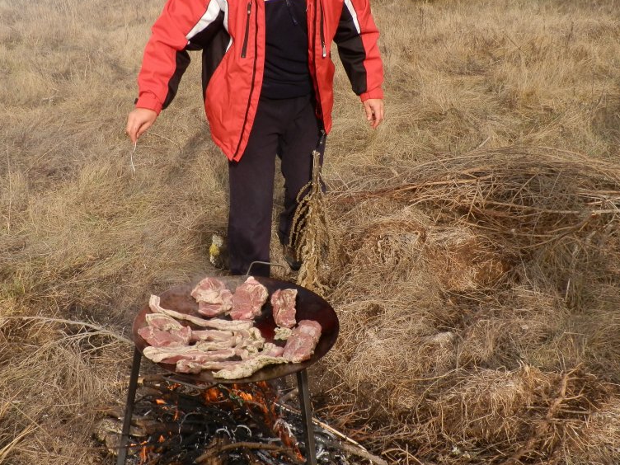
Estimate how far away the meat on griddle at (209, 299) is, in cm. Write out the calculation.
Edges: (190, 294), (232, 294)
Physical size ≈ 15.1 cm
Size in pixels = 232 − 190 = 42 px
Focal length ≈ 630 px
Depth = focal length × physical size ÷ size in pixels = 630 × 15.1 ÷ 42 = 226.5 cm
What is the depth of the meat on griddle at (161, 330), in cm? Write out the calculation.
Edges: (144, 323), (189, 343)
Physical size ≈ 16.0 cm
Size in pixels = √((189 − 144)² + (343 − 323)²) = 49 px
Depth = focal length × physical size ÷ size in pixels = 630 × 16.0 ÷ 49 = 205.7 cm
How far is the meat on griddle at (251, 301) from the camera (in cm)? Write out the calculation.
Edges: (253, 276), (234, 319)
Physical size ≈ 16.6 cm
Size in pixels = √((253 − 234)² + (319 − 276)²) = 47 px
Depth = focal length × physical size ÷ size in pixels = 630 × 16.6 ÷ 47 = 222.5 cm
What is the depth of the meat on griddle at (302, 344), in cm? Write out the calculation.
Edges: (312, 320), (292, 363)
Physical size ≈ 14.7 cm
Size in pixels = √((312 − 292)² + (363 − 320)²) = 47 px
Depth = focal length × physical size ÷ size in pixels = 630 × 14.7 ÷ 47 = 197.0 cm
